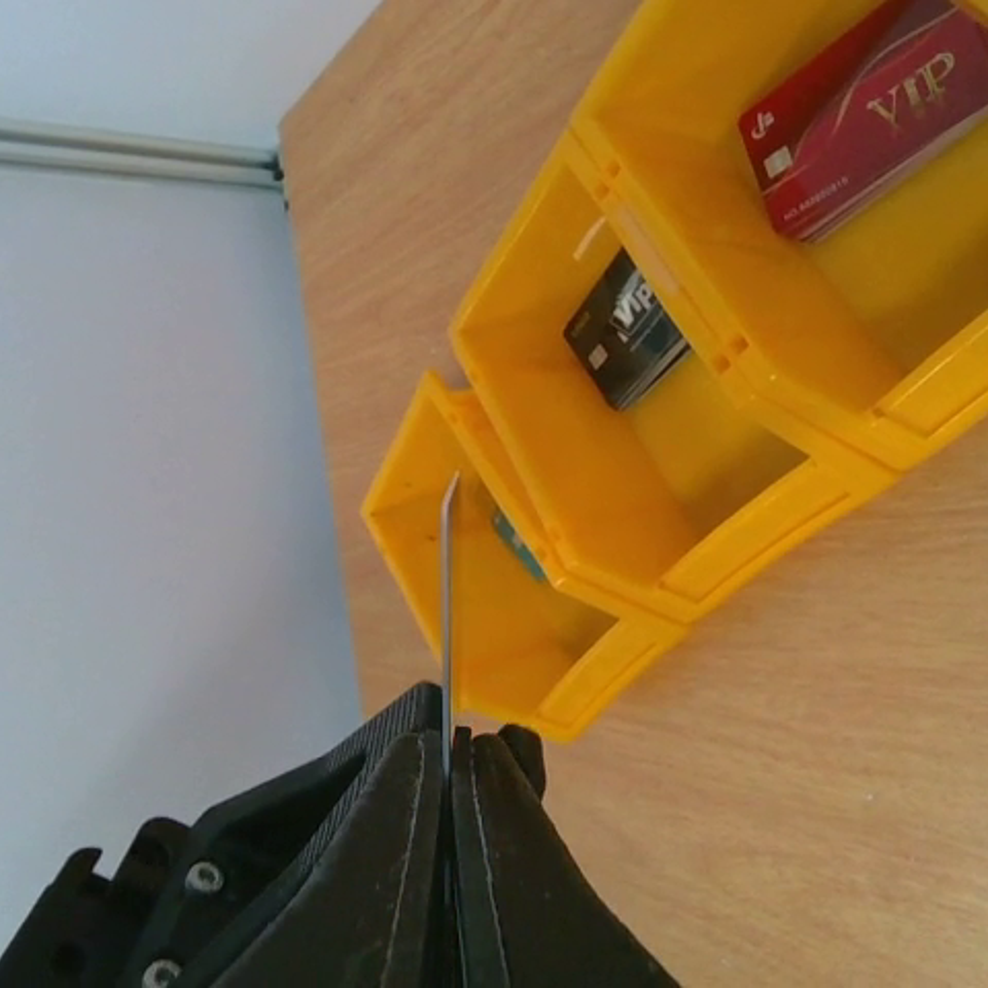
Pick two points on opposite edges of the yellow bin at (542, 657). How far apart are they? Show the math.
Actual size ≈ 18.2 cm
Edge pixels: (385, 461), (608, 703)
Size in the image = √((608 − 385)² + (703 − 461)²) = 329 px
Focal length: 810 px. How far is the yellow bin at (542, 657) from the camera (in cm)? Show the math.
Depth = focal length × actual size / size in the image = 810 × 18.2 / 329 = 44.8 cm
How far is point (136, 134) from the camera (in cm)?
69.3
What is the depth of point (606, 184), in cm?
31.1
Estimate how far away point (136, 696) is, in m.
0.674
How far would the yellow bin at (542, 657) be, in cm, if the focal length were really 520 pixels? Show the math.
Depth = focal length × actual size / size in the image = 520 × 18.2 / 329 = 28.8 cm
